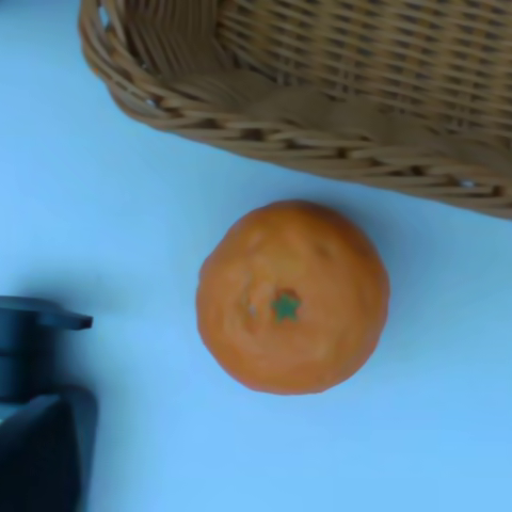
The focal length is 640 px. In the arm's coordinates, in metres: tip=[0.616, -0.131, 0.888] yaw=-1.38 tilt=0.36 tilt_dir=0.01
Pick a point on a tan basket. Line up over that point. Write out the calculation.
Tan basket: at (389, 97)
Spot straight below the gripper: (294, 336)
Offset right in the picture ≈ 0.042 m
Offset up in the picture ≈ 0.092 m
Picture right, in the arm's axes = (cos(yaw), sin(yaw)) = (cos(-1.38), sin(-1.38)) = (0.190, -0.982)
Picture up, in the arm's axes = (-sin(yaw), cos(yaw)) = (0.982, 0.190)
Move = offset right × picture right + offset up × picture up = 0.042 × (0.190, -0.982) + 0.092 × (0.982, 0.190) = (0.098, -0.024) m
New position = tip + move = (0.616, -0.131) + (0.098, -0.024) = (0.714, -0.155) m
Distance to move = √(0.098² + (-0.024)²) = 0.101 m
Lined up before moving (within 0.02 m)? 0.101 ≥ 0.02, so no
